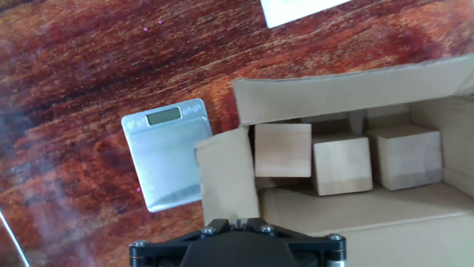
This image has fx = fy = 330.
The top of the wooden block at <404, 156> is 7 centimetres above the work surface.
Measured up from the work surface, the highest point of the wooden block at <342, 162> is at 6 centimetres.
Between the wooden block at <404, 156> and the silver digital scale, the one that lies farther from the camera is the silver digital scale.
